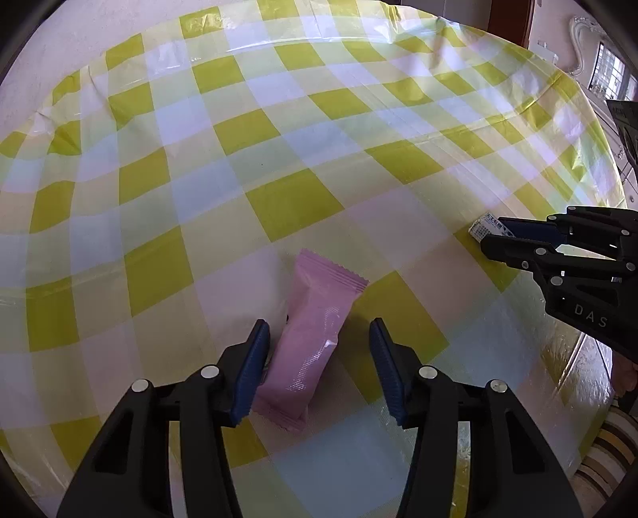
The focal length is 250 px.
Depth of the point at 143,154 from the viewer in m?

0.188 m

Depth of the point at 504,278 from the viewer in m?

0.139 m

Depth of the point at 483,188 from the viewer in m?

0.186 m

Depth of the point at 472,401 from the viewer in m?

0.062 m

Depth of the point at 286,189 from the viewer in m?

0.181 m

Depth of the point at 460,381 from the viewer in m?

0.110 m

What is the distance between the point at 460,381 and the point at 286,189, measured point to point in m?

0.176 m

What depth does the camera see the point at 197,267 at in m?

0.149 m

